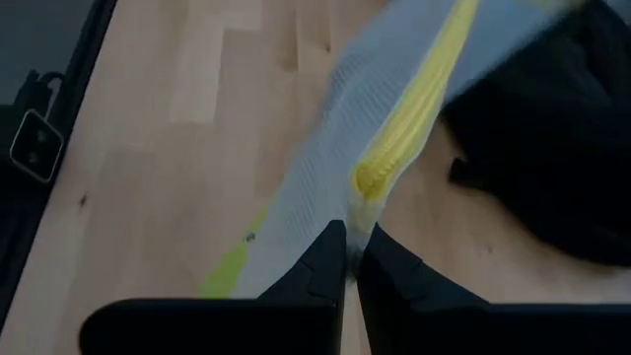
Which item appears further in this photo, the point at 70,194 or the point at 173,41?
the point at 173,41

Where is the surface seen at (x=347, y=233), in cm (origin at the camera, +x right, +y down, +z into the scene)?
(0.9, 1.6, 9.3)

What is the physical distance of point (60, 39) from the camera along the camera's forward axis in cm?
31.5

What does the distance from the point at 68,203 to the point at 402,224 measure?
0.286 m

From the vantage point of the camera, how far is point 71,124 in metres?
0.279

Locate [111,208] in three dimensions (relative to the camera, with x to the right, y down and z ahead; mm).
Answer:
(-165, 24, 257)

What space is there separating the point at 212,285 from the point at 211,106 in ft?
0.573

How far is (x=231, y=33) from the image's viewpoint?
1.217ft

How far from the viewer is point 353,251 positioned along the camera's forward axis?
0.295 ft

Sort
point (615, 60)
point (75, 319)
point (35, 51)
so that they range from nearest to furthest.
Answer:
1. point (75, 319)
2. point (35, 51)
3. point (615, 60)

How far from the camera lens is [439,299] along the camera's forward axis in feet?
0.188

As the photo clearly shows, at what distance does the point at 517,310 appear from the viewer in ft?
0.113

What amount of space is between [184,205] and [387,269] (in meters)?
0.239

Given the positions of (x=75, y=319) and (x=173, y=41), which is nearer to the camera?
(x=75, y=319)

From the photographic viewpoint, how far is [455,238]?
0.316m

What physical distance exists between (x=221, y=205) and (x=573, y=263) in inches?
14.35

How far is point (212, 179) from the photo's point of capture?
288mm

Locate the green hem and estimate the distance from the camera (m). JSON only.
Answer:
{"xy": [232, 266], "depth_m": 0.252}
